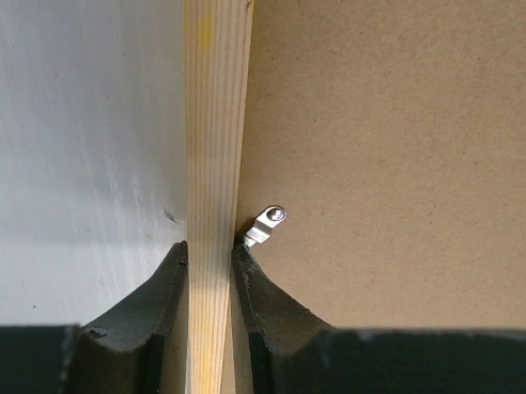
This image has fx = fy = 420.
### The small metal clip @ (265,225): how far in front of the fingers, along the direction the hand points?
1.6 centimetres

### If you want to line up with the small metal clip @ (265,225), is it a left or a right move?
right

